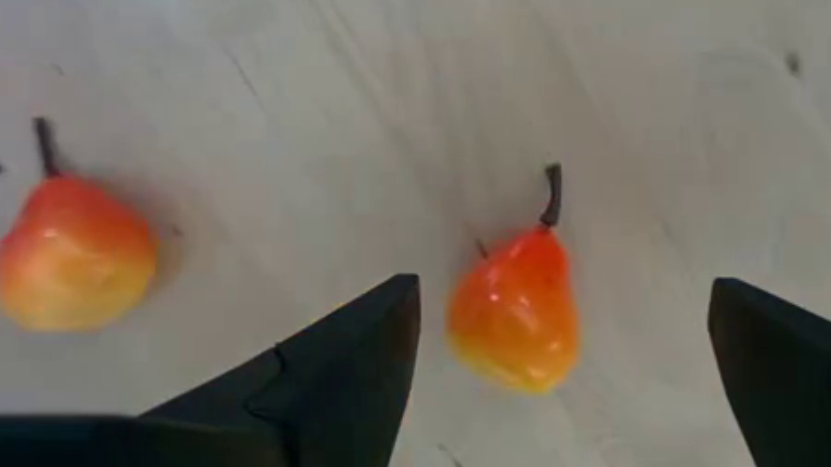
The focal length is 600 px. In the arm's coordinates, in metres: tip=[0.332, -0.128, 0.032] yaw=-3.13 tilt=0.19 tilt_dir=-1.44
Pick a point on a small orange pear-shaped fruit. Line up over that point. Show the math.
Small orange pear-shaped fruit: at (516, 309)
Spot straight below the gripper: (556, 268)
Gap right in the image: about -0.009 m
Gap up in the image: about -0.007 m
Image right, in the arm's axes = (cos(yaw), sin(yaw)) = (cos(-3.13), sin(-3.13)) = (-1.000, -0.012)
Image up, in the arm's axes = (-sin(yaw), cos(yaw)) = (0.012, -1.000)
Move = gap right * image right + gap up * image up = -0.009 * (-1.000, -0.012) + (-0.007) * (0.012, -1.000) = (0.009, 0.007) m
New position = tip + move = (0.332, -0.128) + (0.009, 0.007) = (0.341, -0.121) m
Distance to move = sqrt(0.009^2 + 0.007^2) = 0.011 m
Lined up to begin with (within 0.02 m)? 0.011 < 0.02, so yes
